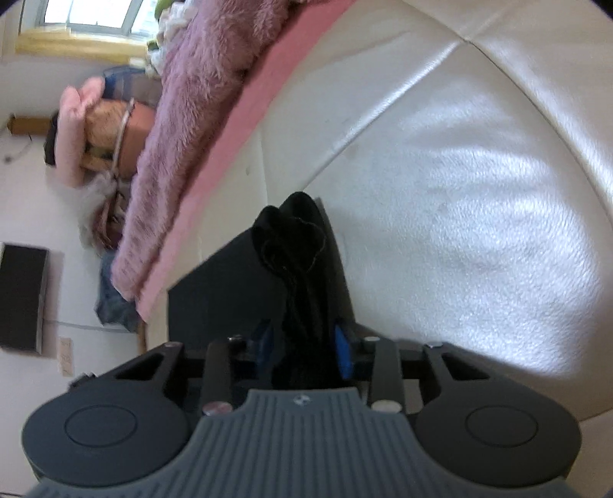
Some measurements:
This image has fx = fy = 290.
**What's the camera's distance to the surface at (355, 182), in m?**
0.162 metres

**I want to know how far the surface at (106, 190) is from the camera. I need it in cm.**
156.1 centimetres

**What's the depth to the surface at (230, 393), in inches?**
2.4 inches

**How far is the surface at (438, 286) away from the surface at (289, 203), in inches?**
4.0 inches

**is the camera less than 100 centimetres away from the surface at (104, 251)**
No

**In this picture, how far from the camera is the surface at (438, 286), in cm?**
11.6 centimetres

